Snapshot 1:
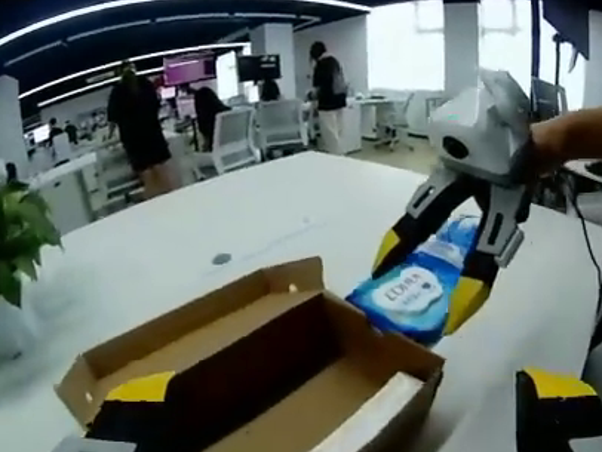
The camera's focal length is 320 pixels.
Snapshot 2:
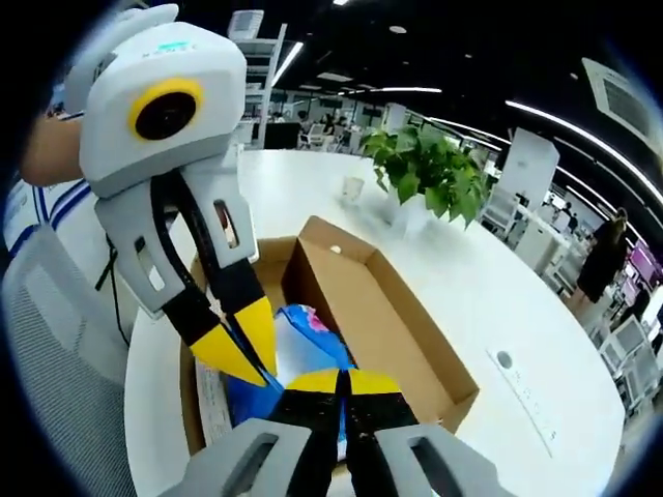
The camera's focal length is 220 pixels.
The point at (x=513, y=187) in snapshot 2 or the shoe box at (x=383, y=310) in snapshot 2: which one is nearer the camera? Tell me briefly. That would be the shoe box at (x=383, y=310) in snapshot 2.
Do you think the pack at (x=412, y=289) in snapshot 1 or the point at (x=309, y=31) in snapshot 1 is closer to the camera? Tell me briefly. the pack at (x=412, y=289) in snapshot 1
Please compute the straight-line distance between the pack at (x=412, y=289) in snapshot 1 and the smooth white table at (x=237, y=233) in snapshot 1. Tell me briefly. ~419mm
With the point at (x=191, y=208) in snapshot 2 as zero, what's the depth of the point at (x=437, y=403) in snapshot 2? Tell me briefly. About 119mm.
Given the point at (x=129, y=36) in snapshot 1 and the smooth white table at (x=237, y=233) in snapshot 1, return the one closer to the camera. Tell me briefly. The smooth white table at (x=237, y=233) in snapshot 1 is closer to the camera.
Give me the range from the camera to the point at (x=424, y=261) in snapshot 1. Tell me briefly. Maybe 452mm.
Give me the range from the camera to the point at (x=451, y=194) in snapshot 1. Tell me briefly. Depth: 254mm.
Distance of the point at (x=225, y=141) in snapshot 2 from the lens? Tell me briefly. Depth: 79mm.
